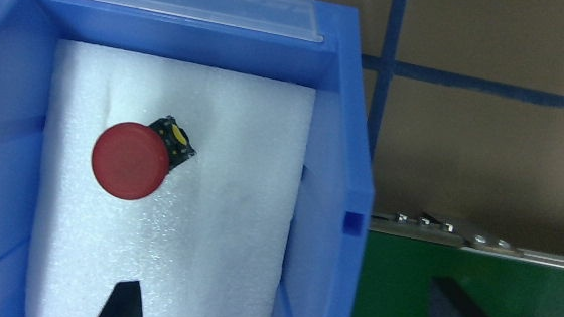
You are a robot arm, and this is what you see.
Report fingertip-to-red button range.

about 10.3 cm

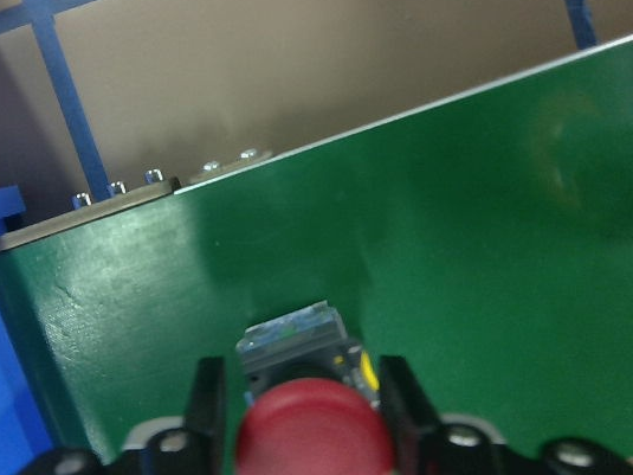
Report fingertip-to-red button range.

about 3.4 cm

